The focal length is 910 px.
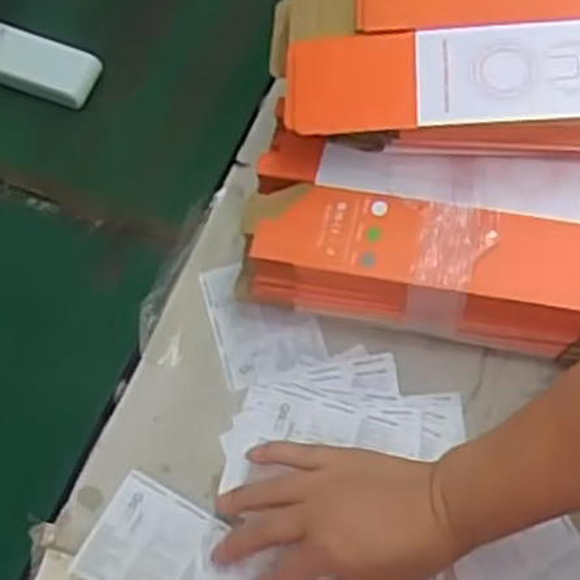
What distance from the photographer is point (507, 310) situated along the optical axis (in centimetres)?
50.9

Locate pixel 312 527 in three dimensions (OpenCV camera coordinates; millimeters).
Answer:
(13, 133, 503)

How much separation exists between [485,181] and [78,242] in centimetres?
30.5

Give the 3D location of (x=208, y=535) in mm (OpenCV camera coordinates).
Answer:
(-50, 150, 554)

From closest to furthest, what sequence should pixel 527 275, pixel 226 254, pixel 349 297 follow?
pixel 527 275 < pixel 349 297 < pixel 226 254

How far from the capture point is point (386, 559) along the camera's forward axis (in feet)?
1.584

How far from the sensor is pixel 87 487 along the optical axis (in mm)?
579

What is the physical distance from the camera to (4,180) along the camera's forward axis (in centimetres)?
70.0

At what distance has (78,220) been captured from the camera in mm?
679

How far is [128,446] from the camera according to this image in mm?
589

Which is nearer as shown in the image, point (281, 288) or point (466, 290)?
point (466, 290)

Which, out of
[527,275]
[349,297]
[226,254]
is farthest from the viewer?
[226,254]

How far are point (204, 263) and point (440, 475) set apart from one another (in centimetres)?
23.2

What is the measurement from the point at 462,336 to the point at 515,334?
3.6 centimetres

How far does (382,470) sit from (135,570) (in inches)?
6.48

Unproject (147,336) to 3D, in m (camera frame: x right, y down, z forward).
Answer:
(-0.096, 0.032, 0.621)

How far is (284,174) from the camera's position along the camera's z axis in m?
0.547

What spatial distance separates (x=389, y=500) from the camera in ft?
1.614

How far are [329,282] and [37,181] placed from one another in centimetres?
26.6

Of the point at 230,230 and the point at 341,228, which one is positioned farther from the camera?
the point at 230,230

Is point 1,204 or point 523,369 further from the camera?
point 1,204

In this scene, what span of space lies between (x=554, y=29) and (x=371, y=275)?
17.0 centimetres

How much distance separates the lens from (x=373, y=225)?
53.1 centimetres
